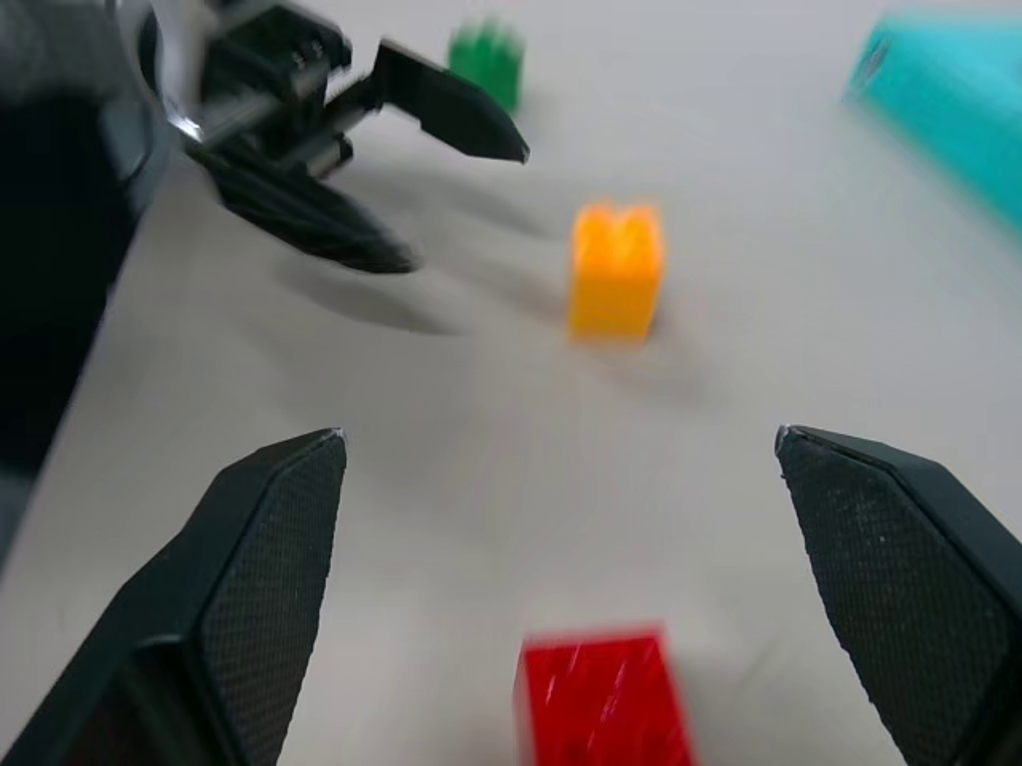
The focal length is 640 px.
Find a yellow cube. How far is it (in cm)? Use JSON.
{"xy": [617, 268], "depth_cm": 21.4}
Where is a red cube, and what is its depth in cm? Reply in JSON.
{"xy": [604, 702], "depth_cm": 11.6}
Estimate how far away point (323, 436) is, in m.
0.091
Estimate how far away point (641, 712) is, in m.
0.115
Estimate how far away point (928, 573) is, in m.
0.067
